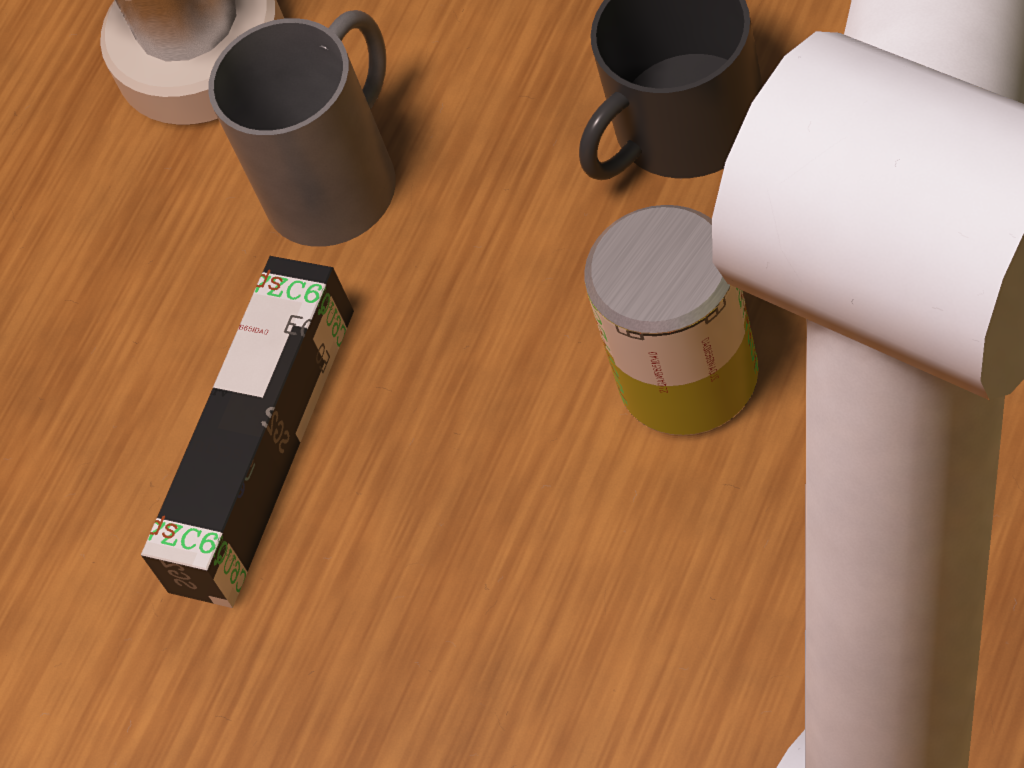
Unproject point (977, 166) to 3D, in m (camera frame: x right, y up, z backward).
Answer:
(0.128, 0.060, -0.689)

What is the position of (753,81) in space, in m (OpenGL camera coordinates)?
(0.130, 0.162, -1.343)

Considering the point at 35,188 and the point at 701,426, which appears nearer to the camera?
the point at 701,426

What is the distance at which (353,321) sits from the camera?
136.8 centimetres

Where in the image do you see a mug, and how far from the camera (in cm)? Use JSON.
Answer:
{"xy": [320, 155], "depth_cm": 133.0}

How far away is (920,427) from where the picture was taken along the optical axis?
760mm

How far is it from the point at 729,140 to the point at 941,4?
0.591 meters

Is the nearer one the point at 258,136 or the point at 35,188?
the point at 258,136

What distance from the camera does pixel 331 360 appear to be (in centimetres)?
135.4

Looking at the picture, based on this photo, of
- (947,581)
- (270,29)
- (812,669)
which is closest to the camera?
(947,581)

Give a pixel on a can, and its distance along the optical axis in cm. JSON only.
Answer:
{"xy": [671, 321], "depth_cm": 119.9}

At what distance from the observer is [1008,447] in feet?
4.107

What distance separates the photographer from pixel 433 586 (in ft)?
4.187

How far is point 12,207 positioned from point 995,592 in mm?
613

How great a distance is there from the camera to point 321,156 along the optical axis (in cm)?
133.1

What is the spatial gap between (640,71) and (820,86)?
701 millimetres

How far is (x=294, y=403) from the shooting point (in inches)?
51.88

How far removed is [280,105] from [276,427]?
8.01 inches

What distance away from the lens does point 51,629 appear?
4.290 ft
